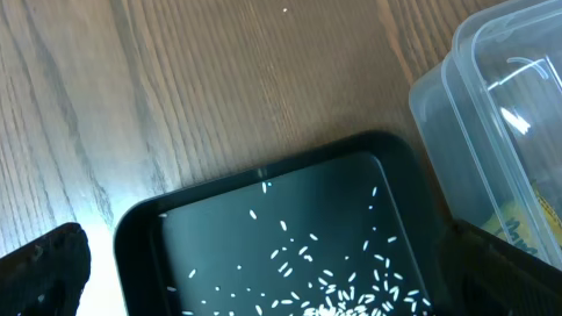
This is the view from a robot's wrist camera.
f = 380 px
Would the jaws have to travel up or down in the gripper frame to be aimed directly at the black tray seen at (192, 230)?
down

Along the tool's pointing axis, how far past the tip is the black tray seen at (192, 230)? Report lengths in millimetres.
124

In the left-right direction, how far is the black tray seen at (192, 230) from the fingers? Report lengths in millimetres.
left 46

